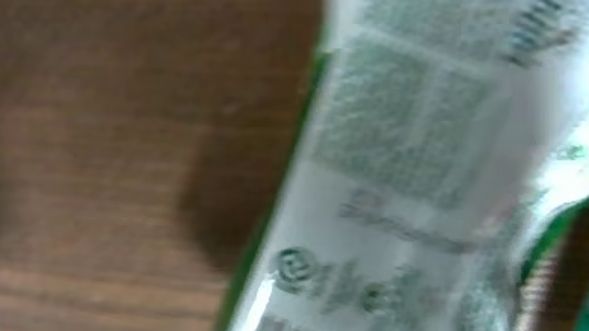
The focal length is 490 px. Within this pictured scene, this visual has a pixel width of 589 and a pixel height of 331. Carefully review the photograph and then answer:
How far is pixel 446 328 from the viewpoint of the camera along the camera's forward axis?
83mm

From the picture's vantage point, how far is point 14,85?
0.342 feet

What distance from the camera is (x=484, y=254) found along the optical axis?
8.2 centimetres

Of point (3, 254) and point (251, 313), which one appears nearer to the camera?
point (251, 313)

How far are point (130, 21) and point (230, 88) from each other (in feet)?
0.081

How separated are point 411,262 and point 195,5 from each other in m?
0.066

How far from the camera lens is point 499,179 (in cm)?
7.8

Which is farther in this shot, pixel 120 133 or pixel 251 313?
pixel 120 133

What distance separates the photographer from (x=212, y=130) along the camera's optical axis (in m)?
0.107

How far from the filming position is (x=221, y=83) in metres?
0.105

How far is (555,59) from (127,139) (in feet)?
0.270

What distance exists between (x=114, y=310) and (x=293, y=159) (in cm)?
7.1

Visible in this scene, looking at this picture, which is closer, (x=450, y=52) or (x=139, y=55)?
(x=450, y=52)

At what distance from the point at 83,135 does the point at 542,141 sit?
3.55 inches

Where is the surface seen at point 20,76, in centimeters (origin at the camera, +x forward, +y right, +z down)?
(10.4, -6.0, -1.9)

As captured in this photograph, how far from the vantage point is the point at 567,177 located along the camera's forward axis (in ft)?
0.267

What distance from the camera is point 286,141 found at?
0.108m

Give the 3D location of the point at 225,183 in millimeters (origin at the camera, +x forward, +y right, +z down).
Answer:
(110, -16, 4)

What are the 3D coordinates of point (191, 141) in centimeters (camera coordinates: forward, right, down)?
(10.8, -2.3, -0.5)

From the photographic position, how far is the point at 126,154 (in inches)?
4.27
